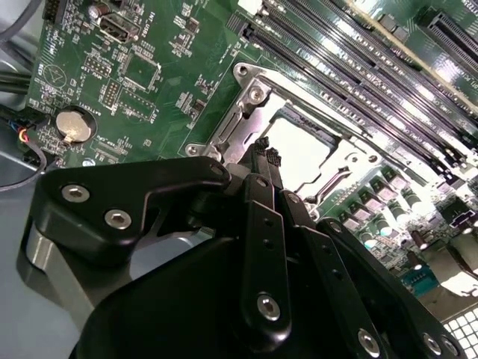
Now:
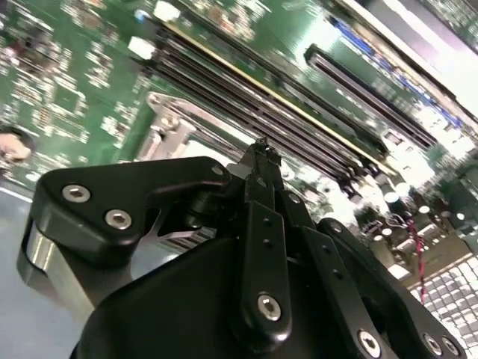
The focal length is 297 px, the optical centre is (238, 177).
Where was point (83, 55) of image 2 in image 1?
[169, 19]
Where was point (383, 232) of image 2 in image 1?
[474, 224]
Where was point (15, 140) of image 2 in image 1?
[76, 121]
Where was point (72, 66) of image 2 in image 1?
[153, 32]
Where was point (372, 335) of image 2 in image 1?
on the gripper
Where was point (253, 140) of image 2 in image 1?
[344, 119]
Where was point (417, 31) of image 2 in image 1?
out of view
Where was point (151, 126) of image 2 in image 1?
[234, 102]
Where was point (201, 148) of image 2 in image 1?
[286, 126]
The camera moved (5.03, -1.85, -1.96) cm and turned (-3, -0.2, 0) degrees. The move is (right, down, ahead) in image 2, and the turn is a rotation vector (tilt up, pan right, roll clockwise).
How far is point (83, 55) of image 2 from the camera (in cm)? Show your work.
Same point in image 1: (169, 19)
Lens distortion: small
Without the rotation = (169, 19) rotated by (3, 0.2, 0) degrees = (168, -1)
Parallax in x = 168 − 83 = 85 px
Pixels from centre = 168 − 238 = -70 px
Depth = (focal length × move right − pixels from centre × move ahead) ÷ parallax = (297 × 5.03 − (-70) × (-1.96)) ÷ 85 = (1493.91 − 137.2) ÷ 85 = 1356.71 ÷ 85 = 16.0 cm
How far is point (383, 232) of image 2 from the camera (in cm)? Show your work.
Same point in image 1: (474, 224)
Lens distortion: small
Without the rotation = (474, 224) rotated by (3, 0.2, 0) degrees = (474, 208)
Parallax in x = 474 − 383 = 91 px
Pixels from centre = 474 − 238 = 236 px
Depth = (focal length × move right − pixels from centre × move ahead) ÷ parallax = (297 × 5.03 − 236 × (-1.96)) ÷ 91 = (1493.91 − (-462.56)) ÷ 91 = 1956.47 ÷ 91 = 21.5 cm
